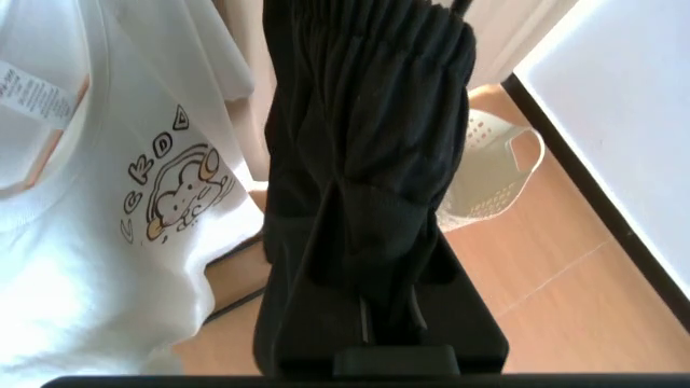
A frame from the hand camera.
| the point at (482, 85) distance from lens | 5.4ft. |
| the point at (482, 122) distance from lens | 4.0ft. |
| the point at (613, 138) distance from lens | 4.3ft. |
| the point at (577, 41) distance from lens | 4.3ft. |
